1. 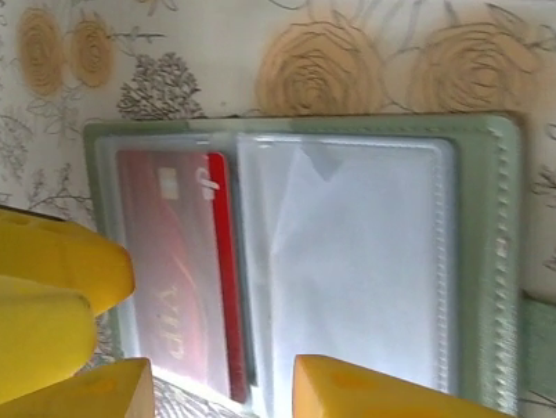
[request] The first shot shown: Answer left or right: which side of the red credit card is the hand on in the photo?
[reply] right
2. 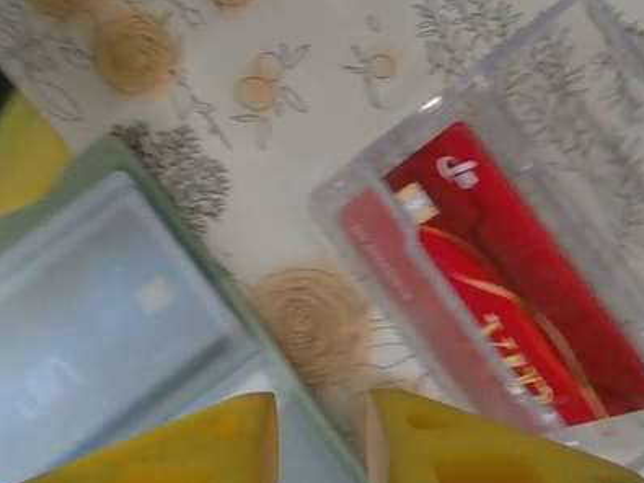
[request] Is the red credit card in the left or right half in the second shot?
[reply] right
